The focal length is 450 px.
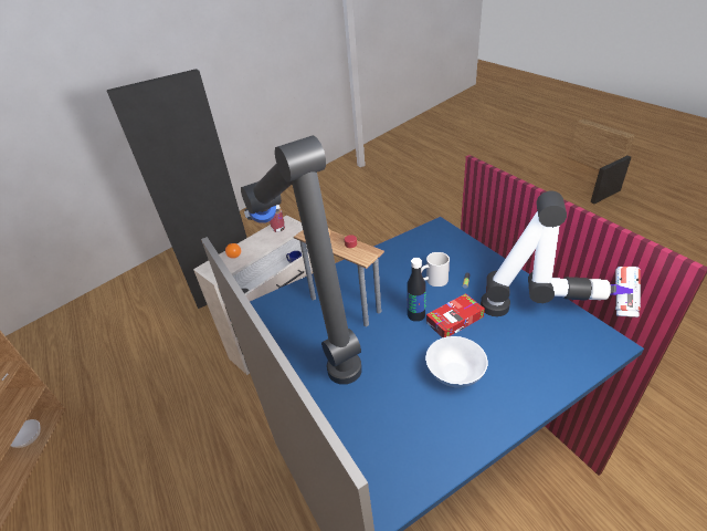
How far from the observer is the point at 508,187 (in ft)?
5.672

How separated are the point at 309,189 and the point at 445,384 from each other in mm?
651

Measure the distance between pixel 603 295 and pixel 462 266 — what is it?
499mm

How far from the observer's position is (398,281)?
1651mm

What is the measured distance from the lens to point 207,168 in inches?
99.72

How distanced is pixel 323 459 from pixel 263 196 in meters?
0.651

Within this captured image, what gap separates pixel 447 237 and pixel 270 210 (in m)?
0.790

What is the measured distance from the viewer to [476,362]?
1311mm

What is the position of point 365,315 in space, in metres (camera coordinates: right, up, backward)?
(0.037, -0.162, -1.459)

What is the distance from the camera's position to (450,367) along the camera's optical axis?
4.356 feet

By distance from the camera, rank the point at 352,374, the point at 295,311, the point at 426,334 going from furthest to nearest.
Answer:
the point at 295,311 > the point at 426,334 > the point at 352,374

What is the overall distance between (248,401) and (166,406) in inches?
17.34

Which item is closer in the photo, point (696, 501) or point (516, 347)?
point (516, 347)

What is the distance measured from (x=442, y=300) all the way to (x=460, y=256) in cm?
25.9

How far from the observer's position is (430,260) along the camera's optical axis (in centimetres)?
162.0

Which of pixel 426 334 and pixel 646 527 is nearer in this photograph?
pixel 426 334

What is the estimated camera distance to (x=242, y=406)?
236.2 cm

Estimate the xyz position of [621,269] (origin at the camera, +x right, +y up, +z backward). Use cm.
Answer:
(79.5, -1.1, -134.2)

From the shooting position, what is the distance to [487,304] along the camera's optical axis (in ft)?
4.827

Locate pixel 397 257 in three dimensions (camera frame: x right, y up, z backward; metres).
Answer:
(0.170, 0.032, -1.763)

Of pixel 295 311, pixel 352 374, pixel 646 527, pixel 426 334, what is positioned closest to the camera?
pixel 352 374

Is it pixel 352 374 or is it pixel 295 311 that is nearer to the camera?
pixel 352 374

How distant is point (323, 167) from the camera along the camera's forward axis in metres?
0.988
